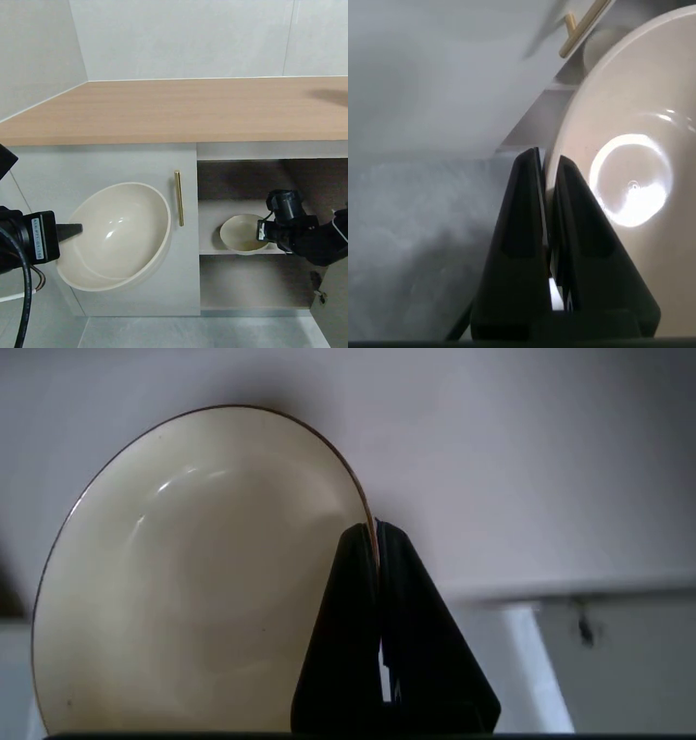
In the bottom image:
1. Estimate the real-world distance between point (522, 668) and point (18, 716).
(A) 7.9 inches
(B) 30.6 inches
(C) 15.6 inches
(D) 60.2 inches
(B)
2. What distance separates point (540, 698) from the camera?
(A) 20.5 inches
(B) 4.3 inches
(C) 9.4 inches
(D) 44.8 inches
(A)
3. Tell me the distance between point (519, 691) and point (540, 698).
(A) 1.3 inches
(B) 4.4 inches
(C) 1.9 inches
(D) 2.9 inches
(A)
4. Depth of point (522, 668) from the viewer?
(A) 43.0 inches
(B) 20.8 inches
(B)
5. What's the depth of point (18, 716) in this frame?
(A) 11.7 inches
(B) 21.5 inches
(B)
6. Point (519, 691) — depth?
(A) 32.0 inches
(B) 20.7 inches
(C) 8.7 inches
(D) 13.4 inches
(B)
